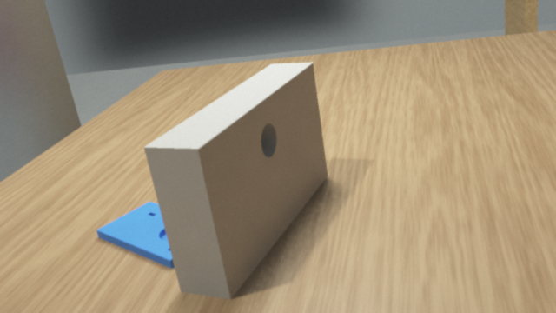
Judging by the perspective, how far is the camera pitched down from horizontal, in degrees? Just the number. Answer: 22
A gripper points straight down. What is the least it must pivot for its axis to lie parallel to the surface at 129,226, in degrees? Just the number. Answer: 90
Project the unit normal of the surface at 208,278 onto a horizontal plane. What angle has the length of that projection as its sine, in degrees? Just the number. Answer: 90
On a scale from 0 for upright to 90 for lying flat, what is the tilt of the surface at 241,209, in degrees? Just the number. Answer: 0
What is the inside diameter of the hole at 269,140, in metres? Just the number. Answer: 0.028
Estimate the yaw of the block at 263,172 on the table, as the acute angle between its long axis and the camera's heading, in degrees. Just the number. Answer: 28
